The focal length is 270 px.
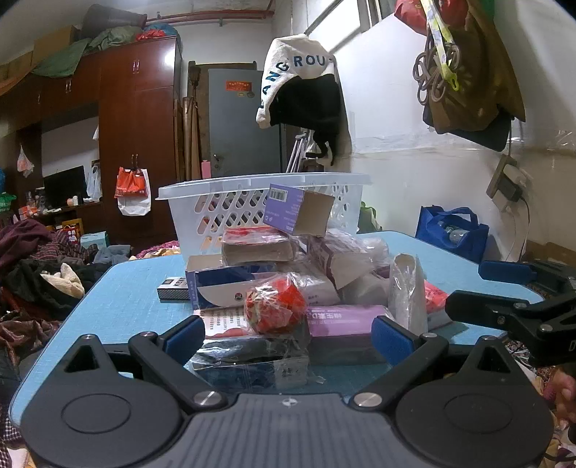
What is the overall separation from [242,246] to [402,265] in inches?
5.21

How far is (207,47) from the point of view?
254.1 cm

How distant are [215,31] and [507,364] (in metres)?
3.62

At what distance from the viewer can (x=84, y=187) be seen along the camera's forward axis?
227.2 cm

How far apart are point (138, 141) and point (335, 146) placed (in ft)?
5.90

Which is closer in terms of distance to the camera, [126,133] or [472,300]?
[472,300]

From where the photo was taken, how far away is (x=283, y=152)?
2.92 metres

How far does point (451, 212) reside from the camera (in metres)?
0.78

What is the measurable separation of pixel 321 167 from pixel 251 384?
5.716 feet

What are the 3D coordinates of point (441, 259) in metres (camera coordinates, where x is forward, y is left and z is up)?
(0.397, -0.253, -0.037)

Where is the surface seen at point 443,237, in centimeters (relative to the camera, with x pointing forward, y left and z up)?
(69.5, -44.9, -0.2)

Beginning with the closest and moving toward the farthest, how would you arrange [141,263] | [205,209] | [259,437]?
[259,437]
[205,209]
[141,263]

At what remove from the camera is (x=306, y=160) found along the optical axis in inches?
77.22

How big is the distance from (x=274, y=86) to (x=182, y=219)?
1.25 meters

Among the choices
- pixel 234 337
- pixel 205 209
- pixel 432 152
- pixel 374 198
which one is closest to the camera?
pixel 234 337

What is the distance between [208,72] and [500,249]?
9.677 feet

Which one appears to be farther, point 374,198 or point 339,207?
point 374,198

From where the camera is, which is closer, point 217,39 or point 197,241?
point 197,241

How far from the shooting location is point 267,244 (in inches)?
8.84

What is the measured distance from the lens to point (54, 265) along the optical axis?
827 mm

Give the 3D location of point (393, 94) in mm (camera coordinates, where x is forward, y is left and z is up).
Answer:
(1015, -458, 619)

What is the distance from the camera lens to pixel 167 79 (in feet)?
6.82

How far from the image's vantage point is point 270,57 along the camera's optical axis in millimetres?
1321
